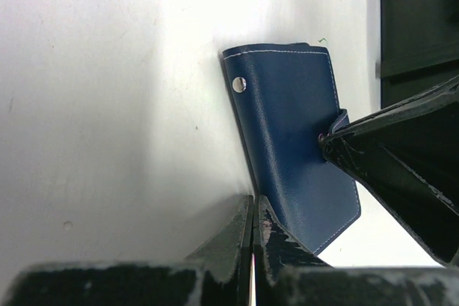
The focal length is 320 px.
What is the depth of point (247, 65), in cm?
14.3
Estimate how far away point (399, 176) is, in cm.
13.3
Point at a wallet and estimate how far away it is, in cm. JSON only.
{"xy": [279, 75], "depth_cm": 15.6}
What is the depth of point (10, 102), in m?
0.091
